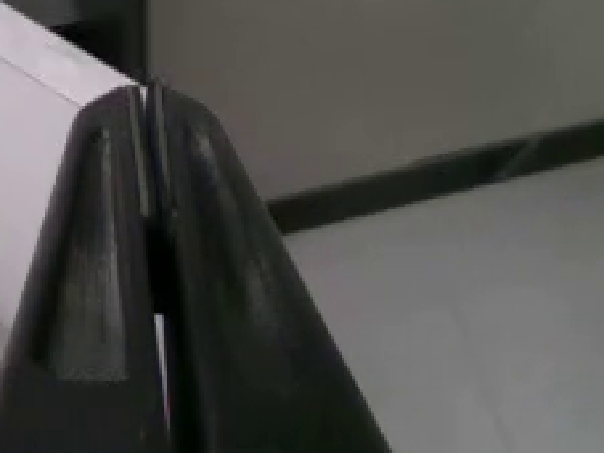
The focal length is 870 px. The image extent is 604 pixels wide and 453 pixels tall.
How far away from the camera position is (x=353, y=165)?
0.86 meters

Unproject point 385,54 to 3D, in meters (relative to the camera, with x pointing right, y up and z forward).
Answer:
(0.056, 0.122, 0.641)

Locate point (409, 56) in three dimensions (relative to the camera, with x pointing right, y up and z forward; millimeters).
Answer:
(74, 123, 661)

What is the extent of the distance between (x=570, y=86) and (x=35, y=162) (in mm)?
701

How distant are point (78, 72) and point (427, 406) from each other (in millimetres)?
925

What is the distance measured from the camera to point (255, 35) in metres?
0.54

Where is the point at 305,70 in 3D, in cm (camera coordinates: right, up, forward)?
(0.1, 10.9, 61.8)

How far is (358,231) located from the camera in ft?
3.55

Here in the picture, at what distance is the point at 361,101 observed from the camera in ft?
2.36

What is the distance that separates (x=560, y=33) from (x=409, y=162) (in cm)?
24.0

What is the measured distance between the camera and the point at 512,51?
0.72 meters

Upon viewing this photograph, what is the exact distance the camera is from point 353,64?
64.3 centimetres

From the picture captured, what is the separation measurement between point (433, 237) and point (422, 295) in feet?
0.23

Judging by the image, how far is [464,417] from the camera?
105.4 cm

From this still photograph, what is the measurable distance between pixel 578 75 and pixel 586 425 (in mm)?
435

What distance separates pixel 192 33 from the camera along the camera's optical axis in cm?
51.0

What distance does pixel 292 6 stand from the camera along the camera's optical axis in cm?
52.9
